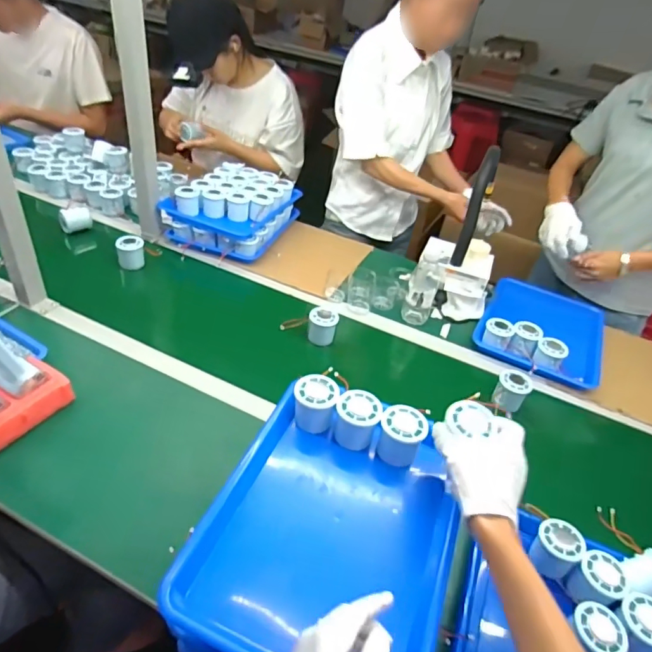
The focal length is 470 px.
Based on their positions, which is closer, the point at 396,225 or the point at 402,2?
the point at 402,2

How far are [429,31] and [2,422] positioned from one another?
3.892 ft

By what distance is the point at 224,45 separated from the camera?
132.8 cm

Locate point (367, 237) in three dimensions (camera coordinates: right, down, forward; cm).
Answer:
(12.7, -26.8, 143.1)

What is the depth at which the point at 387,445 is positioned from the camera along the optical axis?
602mm

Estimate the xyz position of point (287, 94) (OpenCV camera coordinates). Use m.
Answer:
(-0.121, -0.721, 1.466)

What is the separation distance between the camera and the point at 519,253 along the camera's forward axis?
140.1 centimetres

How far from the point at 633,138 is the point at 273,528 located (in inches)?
44.40

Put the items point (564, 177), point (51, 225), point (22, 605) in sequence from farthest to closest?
point (51, 225) → point (564, 177) → point (22, 605)

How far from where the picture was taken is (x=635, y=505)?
3.637 feet

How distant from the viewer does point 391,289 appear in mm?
1093

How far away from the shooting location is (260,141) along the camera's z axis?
1531 mm

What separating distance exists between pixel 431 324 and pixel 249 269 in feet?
1.46

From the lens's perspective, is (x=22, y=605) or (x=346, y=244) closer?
(x=22, y=605)

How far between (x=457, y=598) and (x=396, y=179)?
967 mm

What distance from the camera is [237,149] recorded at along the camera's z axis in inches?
59.39

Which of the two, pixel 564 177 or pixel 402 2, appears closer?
pixel 402 2

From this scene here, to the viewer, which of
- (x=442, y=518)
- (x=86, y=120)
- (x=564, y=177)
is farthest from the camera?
(x=86, y=120)

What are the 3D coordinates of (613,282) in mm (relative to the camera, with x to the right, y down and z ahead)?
(670, -102, 1104)

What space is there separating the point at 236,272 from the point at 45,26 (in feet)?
3.84

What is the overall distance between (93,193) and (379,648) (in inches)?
49.36

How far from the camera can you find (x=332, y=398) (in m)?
0.60

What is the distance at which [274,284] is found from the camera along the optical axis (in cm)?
108.9
